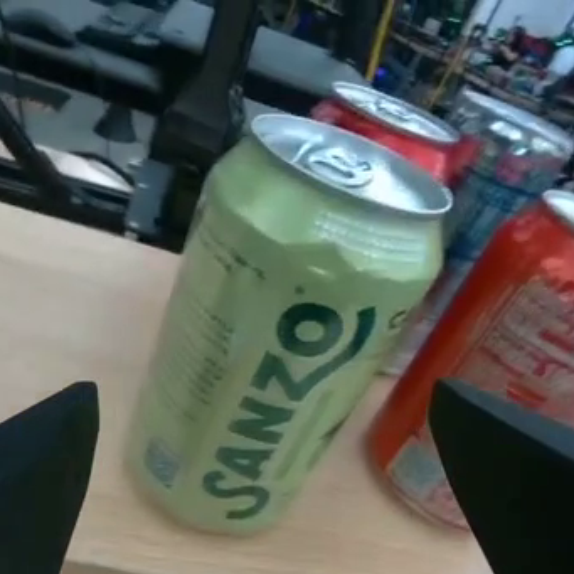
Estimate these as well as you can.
If the green can located at (x=292, y=322) and the red can located at (x=544, y=354) got mixed up and traded places, where would the red can located at (x=544, y=354) sit relative to the green can located at (x=292, y=322) afterward, right or left?
Answer: left
Which direction, left or right, in the image should the red can located at (x=544, y=354) be carried to place it onto the green can located at (x=292, y=322)?
Answer: left
